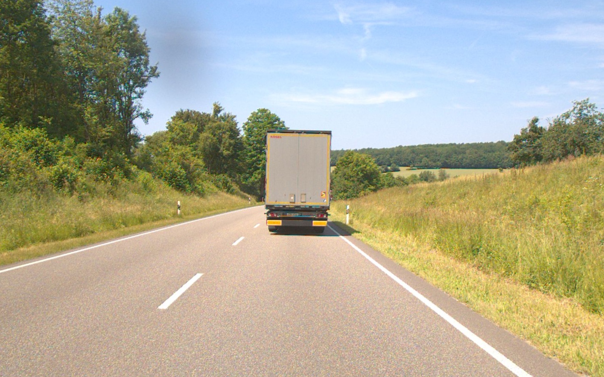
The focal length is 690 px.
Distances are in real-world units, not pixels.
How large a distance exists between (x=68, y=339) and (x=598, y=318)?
6.63 meters

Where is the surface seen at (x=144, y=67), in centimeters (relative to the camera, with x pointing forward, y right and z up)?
(7016, -1602, 1178)

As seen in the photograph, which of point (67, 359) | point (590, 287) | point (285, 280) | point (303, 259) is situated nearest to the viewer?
point (67, 359)

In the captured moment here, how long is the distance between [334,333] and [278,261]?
8.61 meters

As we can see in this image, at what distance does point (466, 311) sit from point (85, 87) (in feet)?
198

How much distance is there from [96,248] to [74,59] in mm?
46383

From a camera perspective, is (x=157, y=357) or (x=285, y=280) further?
(x=285, y=280)

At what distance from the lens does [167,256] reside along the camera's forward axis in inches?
672

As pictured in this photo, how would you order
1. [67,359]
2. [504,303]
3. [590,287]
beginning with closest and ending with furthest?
[67,359], [504,303], [590,287]

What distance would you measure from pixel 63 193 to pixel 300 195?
15.1m

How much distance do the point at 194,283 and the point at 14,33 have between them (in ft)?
126

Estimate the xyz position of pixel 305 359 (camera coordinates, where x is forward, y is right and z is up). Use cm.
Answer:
(651, 4, -154)

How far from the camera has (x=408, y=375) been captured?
5.89 metres

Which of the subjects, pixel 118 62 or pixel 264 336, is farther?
pixel 118 62

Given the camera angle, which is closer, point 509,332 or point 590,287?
point 509,332

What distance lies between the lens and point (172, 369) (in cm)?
618

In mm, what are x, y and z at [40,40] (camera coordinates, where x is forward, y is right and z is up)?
(47919, -18158, 9787)

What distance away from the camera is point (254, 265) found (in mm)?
15039

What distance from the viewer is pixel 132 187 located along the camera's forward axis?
50044 millimetres

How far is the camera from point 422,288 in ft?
38.2

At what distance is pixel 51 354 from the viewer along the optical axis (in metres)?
6.54

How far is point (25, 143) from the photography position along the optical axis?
37.5 m

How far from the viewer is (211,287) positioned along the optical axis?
11.4 meters
